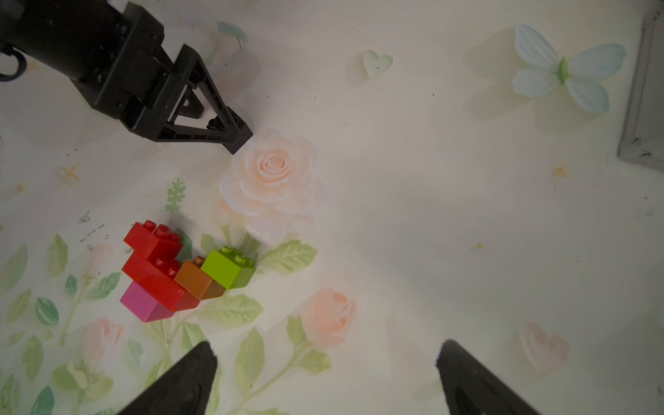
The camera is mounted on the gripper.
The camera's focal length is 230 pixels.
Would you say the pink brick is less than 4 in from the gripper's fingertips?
Nope

